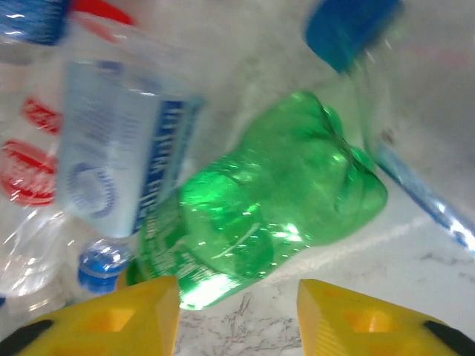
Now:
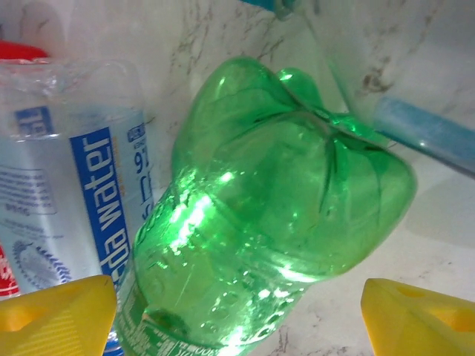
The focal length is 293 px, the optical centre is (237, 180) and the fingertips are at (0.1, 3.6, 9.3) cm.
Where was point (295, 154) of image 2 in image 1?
[327, 162]
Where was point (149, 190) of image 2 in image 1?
[183, 156]
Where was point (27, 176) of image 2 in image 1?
[119, 118]
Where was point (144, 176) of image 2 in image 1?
[185, 144]
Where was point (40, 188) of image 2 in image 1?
[124, 129]
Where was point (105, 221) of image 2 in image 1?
[154, 169]
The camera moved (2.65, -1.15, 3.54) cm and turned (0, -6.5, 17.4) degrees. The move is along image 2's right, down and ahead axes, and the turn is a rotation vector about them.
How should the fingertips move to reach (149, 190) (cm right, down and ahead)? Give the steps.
Same point in image 1: (183, 156)
Lens distortion: small
Without the rotation = (183, 156) rotated by (0, 6.5, -17.4) degrees = (212, 168)
Shift in x = 212 - 149 = 63 px
Pixels from centre = 212 - 237 = -25 px
Depth = (focal length * move right - pixels from centre * move ahead) / shift = (293 * 2.65 - (-25) * 3.54) / 63 = (776.45 - (-88.5)) / 63 = 864.95 / 63 = 13.7 cm
Right of the camera = (x - centre x) * depth / focal length = (149 - 237) * 13.7 / 293 = -4.1 cm
Down from the camera = (y - centre y) * depth / focal length = (190 - 180) * 13.7 / 293 = 0.5 cm
Offset = (right, down, depth) - fingertips = (-4.1, 0.5, 13.7) - (0.1, 3.6, 9.3) = (-4.2, -3.1, 4.4) cm
Would the fingertips close on that exact spot? no
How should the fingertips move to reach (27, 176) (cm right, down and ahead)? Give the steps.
Same point in image 1: (119, 118)
Lens distortion: small
Without the rotation = (119, 118) rotated by (0, 6.5, -17.4) degrees = (143, 152)
Shift in x = 143 - 27 = 116 px
Pixels from centre = 143 - 237 = -94 px
Depth = (focal length * move right - pixels from centre * move ahead) / shift = (293 * 2.65 - (-94) * 3.54) / 116 = (776.45 - (-332.76)) / 116 = 1109.21 / 116 = 9.6 cm
Right of the camera = (x - centre x) * depth / focal length = (27 - 237) * 9.6 / 293 = -6.9 cm
Down from the camera = (y - centre y) * depth / focal length = (176 - 180) * 9.6 / 293 = -0.1 cm
Offset = (right, down, depth) - fingertips = (-6.9, -0.1, 9.6) - (0.1, 3.6, 9.3) = (-7.0, -3.7, 0.3) cm
Would the fingertips close on that exact spot? no
